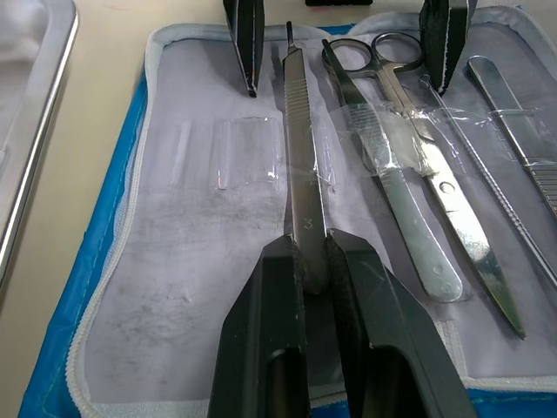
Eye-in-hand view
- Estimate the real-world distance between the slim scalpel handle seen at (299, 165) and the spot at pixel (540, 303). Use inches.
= 3.2
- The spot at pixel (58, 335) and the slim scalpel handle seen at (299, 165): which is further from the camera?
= slim scalpel handle seen at (299, 165)
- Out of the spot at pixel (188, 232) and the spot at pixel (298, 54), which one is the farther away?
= spot at pixel (298, 54)
